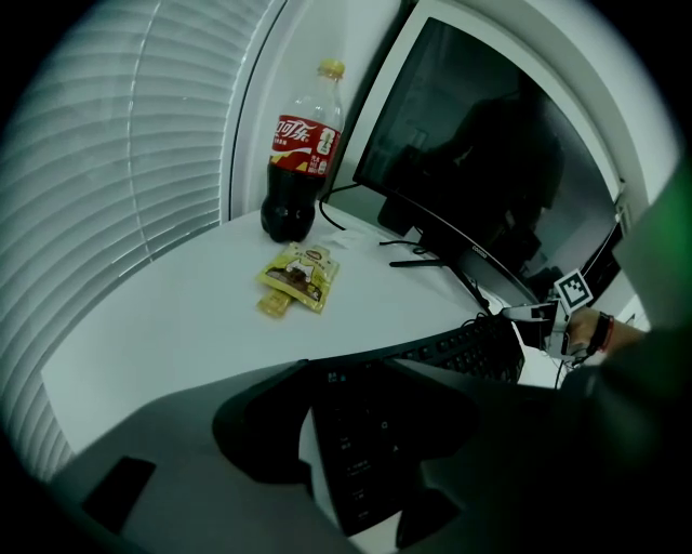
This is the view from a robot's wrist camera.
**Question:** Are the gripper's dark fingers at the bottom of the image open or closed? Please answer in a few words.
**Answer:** Open, with a gap between them

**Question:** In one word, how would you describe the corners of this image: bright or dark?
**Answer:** Dark

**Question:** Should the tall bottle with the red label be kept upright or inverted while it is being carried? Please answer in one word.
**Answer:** Upright

**Question:** closer to camera: the point at (284, 321) or the yellow snack packet located at (300, 276)? Return JSON.
**Answer:** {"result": "point at (284, 321)"}

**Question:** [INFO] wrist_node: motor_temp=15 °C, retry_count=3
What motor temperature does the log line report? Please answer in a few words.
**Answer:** 15 °C

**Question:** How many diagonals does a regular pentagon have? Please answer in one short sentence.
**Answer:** A regular pentagon has five diagonals.

